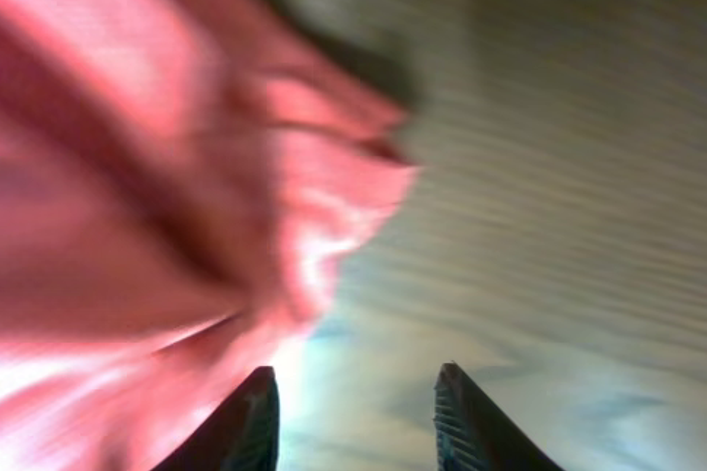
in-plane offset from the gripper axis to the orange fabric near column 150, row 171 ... 71 millimetres to the left, 22 millimetres up
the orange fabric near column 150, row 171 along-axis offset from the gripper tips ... 84 millimetres
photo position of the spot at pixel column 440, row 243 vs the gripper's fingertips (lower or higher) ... higher
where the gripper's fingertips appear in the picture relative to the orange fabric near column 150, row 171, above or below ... below
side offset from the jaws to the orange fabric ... 71 millimetres to the left
